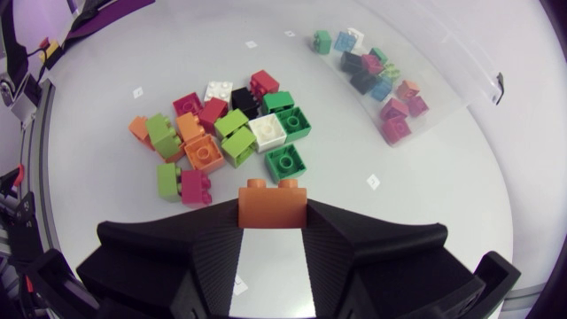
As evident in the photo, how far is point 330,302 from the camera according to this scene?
0.172ft

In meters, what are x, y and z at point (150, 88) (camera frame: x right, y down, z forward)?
(-0.184, -0.090, 0.245)

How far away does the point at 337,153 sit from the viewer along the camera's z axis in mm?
237

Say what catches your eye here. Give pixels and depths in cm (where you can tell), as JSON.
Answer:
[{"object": "orange brick", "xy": [272, 204], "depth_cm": 8.8}, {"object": "container", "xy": [425, 53]}]

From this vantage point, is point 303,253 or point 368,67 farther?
point 368,67

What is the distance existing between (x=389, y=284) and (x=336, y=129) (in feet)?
0.76

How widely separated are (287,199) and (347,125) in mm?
200

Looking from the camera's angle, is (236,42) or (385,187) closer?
(385,187)

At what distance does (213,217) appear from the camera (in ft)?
0.21

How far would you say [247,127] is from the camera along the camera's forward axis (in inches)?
8.41

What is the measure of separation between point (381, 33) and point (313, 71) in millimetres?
129

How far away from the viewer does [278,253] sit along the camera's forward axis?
181 millimetres

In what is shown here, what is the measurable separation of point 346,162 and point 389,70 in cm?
12.4

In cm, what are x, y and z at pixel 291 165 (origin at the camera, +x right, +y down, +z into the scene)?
(1.6, 1.6, 20.0)

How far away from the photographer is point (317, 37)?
11.40 inches

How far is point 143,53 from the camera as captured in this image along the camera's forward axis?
0.28m

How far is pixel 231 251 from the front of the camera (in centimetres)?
7.6

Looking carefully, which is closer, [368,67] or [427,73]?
[427,73]
